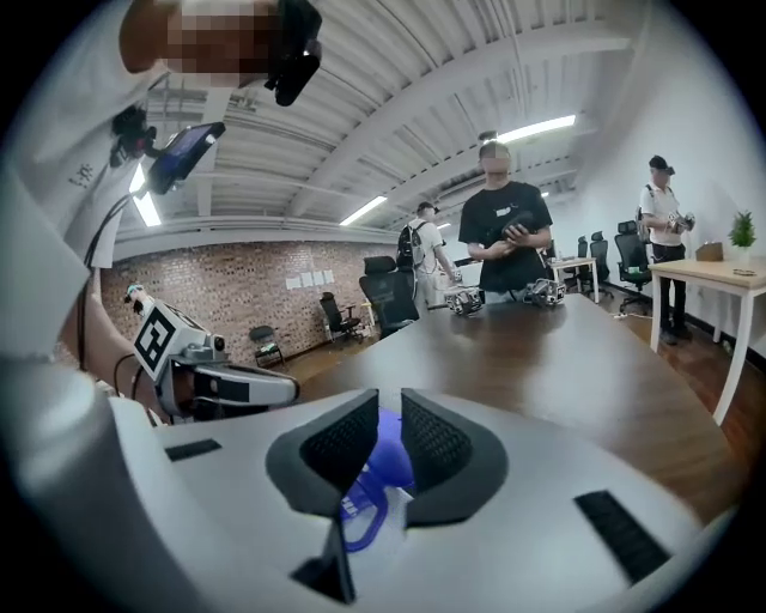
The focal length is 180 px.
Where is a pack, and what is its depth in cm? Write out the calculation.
Position in the image: (411, 254)
Opposite edges: (409, 267), (412, 227)
Size in pixels = √((412 − 409)² + (267 − 227)²) = 40 px
True size ≈ 42.1 cm
Distance = focal length × true size / size in pixels = 180 × 42.1 / 40 = 189.4 cm
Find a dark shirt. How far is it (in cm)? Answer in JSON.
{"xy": [491, 210], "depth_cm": 81.4}
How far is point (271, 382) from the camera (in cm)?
14.8
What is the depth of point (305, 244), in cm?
384.7
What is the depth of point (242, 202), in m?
2.533
